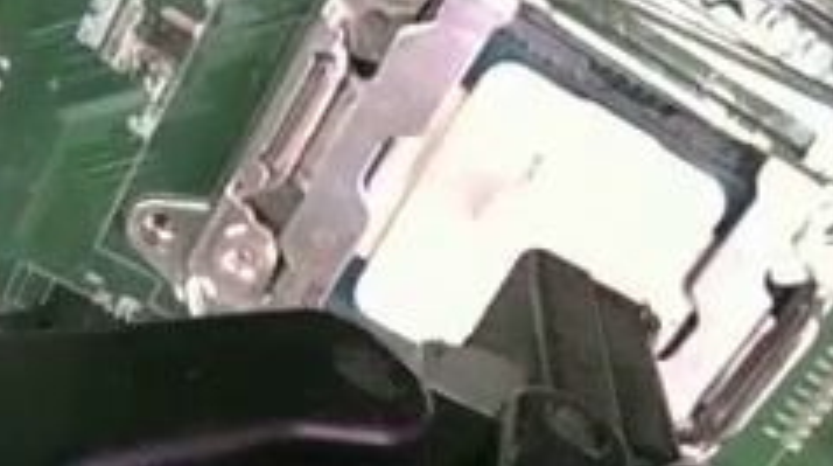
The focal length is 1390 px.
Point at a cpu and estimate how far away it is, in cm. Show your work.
Position in the image: (547, 208)
Edges: (407, 169), (674, 315)
Size in the image = sqrt((674 - 407)**2 + (315 - 169)**2) = 304 px
True size ~ 4.4 cm
Depth = focal length * true size / size in the image = 1390 * 4.4 / 304 = 20.1 cm
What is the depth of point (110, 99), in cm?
19.6
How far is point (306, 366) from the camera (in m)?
0.11
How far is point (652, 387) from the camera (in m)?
0.14
